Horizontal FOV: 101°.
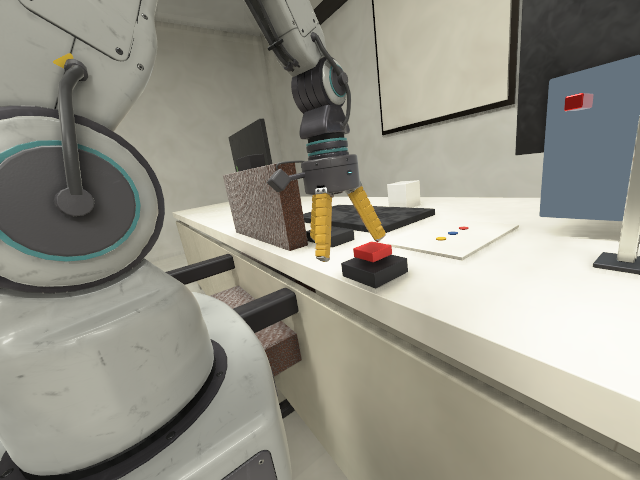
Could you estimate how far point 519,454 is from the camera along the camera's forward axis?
296mm

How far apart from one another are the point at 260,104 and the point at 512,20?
3636 millimetres

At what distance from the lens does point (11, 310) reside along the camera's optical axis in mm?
142

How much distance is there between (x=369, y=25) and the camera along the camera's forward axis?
2686 mm

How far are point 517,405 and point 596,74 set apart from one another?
538 millimetres

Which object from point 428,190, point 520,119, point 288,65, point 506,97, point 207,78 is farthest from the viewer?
point 207,78

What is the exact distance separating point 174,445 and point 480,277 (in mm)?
440

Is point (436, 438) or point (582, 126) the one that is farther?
point (582, 126)

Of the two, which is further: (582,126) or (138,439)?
(582,126)

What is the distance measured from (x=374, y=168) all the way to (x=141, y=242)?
3.16 metres

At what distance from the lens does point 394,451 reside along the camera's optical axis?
50.1 centimetres

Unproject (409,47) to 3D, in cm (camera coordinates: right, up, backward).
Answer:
(79.7, 171.4, -236.9)

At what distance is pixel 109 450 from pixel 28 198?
153mm

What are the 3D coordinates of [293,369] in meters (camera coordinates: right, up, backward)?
(-0.085, -0.414, -0.851)

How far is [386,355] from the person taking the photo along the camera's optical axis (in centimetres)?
44.3

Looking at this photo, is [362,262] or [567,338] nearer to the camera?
[567,338]

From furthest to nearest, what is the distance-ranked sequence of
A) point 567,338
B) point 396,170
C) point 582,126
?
point 396,170, point 582,126, point 567,338

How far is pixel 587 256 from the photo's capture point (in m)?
0.44

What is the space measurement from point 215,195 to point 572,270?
4.44 meters

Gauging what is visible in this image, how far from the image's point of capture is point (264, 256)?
79.1cm

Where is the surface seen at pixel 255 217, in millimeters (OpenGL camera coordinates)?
(-209, 73, -864)

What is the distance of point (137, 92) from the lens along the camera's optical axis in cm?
18.6

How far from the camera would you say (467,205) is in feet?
3.12
